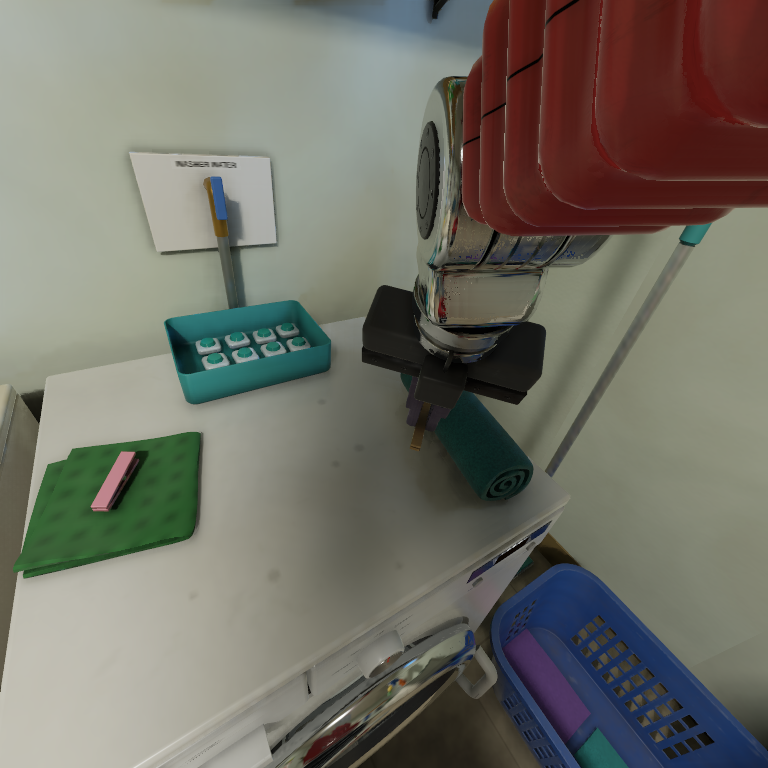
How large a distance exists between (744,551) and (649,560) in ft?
0.77

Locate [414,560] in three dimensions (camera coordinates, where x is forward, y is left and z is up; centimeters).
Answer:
(40.4, -3.4, -19.6)

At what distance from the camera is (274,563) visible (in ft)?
1.27

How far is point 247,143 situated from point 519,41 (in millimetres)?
642

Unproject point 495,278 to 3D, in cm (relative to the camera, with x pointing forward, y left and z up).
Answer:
(19.1, -5.8, 5.5)

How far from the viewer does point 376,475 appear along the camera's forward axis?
489 mm

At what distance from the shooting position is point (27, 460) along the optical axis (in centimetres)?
53.6

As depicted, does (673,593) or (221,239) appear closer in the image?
(221,239)

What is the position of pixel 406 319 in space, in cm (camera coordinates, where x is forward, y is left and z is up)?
(26.1, -1.6, 4.6)

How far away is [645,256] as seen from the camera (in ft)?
2.72

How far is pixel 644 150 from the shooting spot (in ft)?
0.18

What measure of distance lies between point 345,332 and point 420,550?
48.1 cm

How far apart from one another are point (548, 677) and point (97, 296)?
4.649 feet

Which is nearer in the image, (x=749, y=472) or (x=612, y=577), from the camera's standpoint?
(x=749, y=472)

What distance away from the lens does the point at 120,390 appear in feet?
1.86

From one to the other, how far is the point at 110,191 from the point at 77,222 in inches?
2.63

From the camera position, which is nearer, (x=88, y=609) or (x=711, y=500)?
(x=88, y=609)

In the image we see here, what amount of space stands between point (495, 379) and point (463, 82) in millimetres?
175

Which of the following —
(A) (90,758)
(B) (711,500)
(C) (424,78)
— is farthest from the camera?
(B) (711,500)

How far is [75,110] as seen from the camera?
473mm

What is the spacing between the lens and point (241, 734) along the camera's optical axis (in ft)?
1.10

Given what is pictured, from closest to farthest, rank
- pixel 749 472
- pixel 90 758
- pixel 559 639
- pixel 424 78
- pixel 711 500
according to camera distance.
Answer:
pixel 90 758 → pixel 424 78 → pixel 749 472 → pixel 711 500 → pixel 559 639

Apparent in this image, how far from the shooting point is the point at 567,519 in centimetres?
120.9
